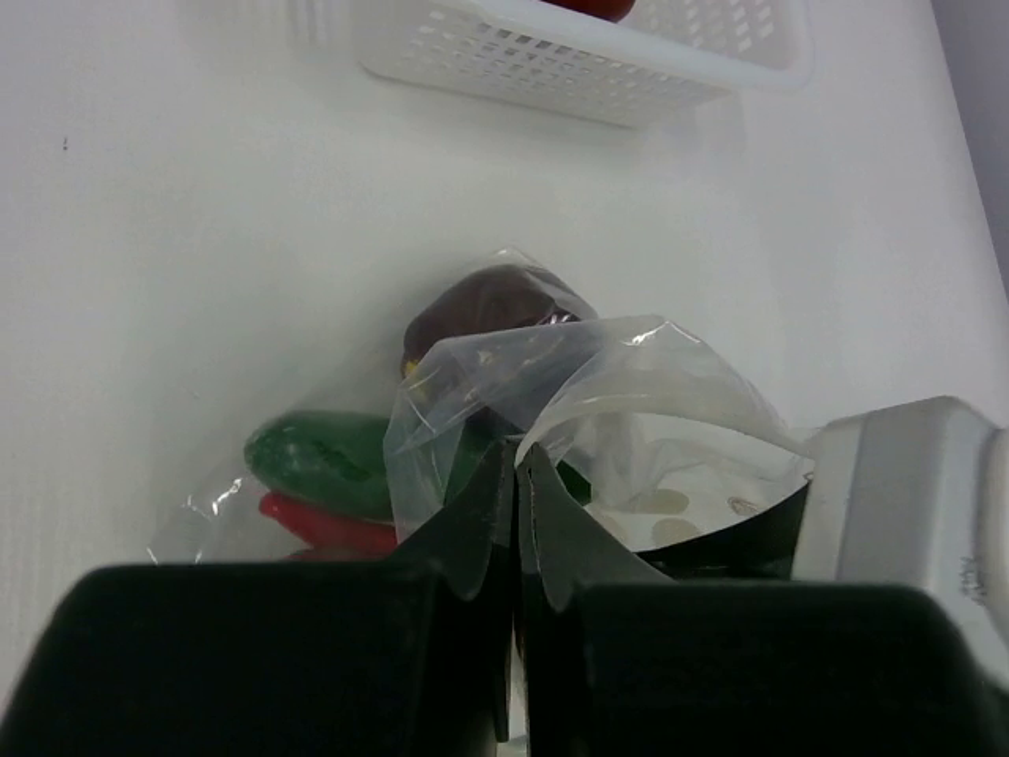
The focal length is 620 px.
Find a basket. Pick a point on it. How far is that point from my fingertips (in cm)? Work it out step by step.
Where the fingertips would meet: pixel (516, 459), depth ≈ 14.9 cm
Basket: pixel (678, 54), depth ≈ 27.9 cm
Ahead = object depth - fingertip depth = 27.9 - 14.9 = 13.0 cm
Right of the fingertips ≈ 7.5 cm
Down from the fingertips ≈ -16.7 cm
Straight-line distance = √(ahead² + right² + down²) = √(13.0² + 7.5² + (-16.7)²) = 22.5 cm
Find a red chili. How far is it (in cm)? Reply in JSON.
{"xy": [320, 529], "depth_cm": 25.3}
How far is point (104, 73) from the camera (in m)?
0.26
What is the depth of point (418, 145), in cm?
32.6
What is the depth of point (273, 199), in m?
0.29
